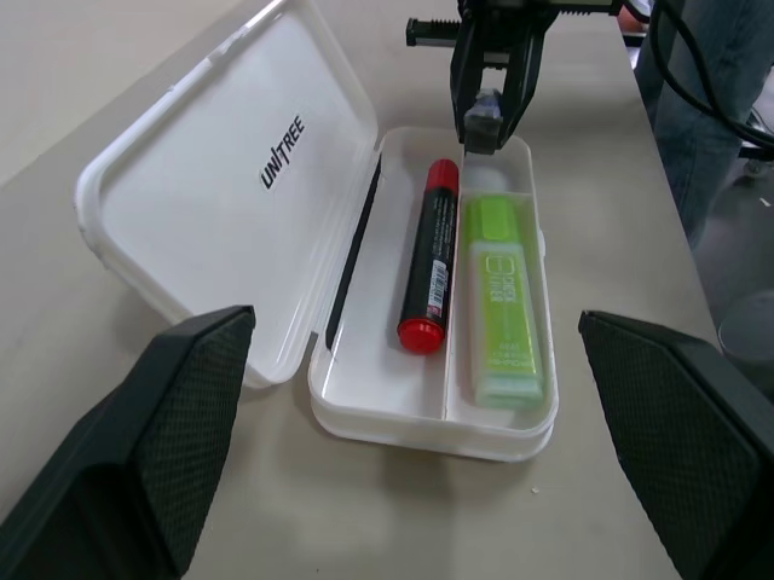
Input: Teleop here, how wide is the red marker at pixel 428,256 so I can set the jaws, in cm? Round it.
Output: 2
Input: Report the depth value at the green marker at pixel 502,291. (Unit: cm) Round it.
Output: 20
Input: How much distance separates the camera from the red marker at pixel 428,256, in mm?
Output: 206
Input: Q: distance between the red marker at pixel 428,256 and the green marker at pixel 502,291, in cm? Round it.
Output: 3
